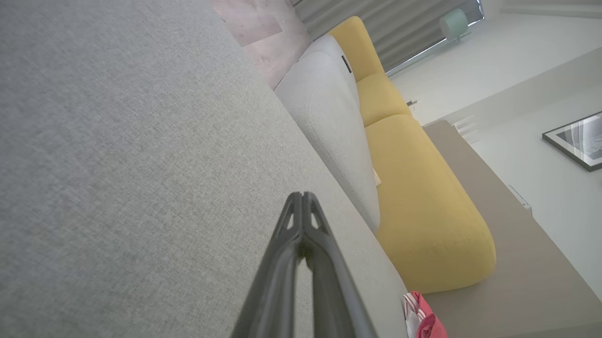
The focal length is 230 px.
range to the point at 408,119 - 155.2 cm
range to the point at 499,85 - 170.2 cm
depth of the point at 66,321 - 9.4 cm
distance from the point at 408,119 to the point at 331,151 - 113.1 cm
